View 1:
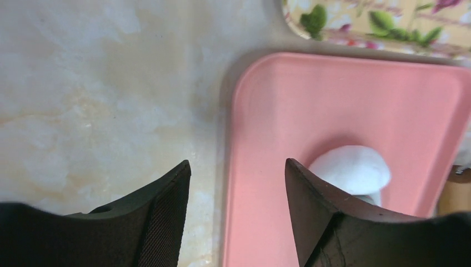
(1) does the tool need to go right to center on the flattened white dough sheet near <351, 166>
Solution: Yep.
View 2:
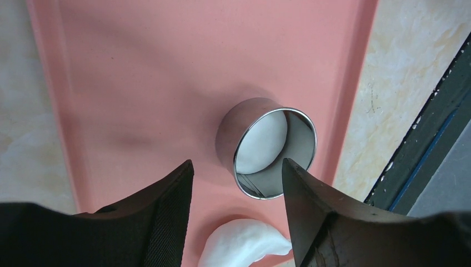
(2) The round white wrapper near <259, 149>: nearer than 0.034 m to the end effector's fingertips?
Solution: Nope.
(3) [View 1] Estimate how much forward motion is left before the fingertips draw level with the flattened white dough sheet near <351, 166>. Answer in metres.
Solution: 0.019 m.
